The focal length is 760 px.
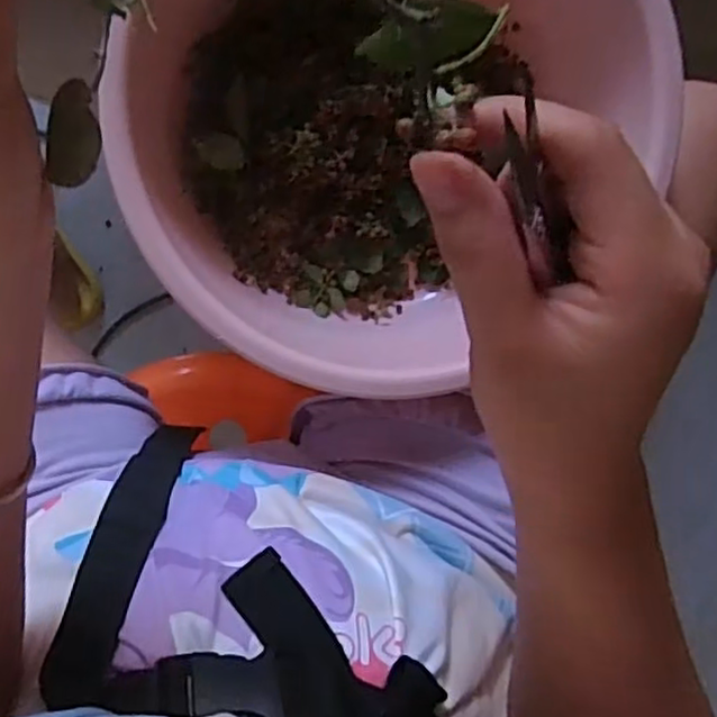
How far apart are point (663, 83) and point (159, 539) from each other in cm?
37.6

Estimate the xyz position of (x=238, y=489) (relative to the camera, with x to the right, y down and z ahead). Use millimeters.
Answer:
(-66, 72, 413)

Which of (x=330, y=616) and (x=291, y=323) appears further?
(x=291, y=323)

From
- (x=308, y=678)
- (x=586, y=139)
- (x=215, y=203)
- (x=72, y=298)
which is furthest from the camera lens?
(x=72, y=298)

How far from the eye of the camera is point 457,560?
460 mm

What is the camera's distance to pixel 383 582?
1.285ft

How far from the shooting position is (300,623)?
0.35 m

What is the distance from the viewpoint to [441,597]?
40.8 centimetres

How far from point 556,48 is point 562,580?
14.35 inches

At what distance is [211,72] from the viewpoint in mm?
496

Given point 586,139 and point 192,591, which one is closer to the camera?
point 586,139

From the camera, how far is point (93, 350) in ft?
3.05

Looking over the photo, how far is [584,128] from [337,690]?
25.3cm

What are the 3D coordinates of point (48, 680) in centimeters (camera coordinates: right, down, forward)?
(-13.4, 14.0, 32.0)

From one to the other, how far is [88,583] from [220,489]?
3.46 inches

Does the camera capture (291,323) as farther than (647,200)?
Yes

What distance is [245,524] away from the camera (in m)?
0.38

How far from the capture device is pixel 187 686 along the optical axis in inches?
12.35

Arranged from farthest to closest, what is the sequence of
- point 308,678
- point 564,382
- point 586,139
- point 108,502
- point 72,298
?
point 72,298, point 108,502, point 308,678, point 564,382, point 586,139

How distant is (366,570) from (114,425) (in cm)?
19.6

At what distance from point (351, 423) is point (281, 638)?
0.20 metres

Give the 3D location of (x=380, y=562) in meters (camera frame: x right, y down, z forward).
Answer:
(0.010, 0.106, 0.403)

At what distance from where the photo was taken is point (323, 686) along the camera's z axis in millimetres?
331
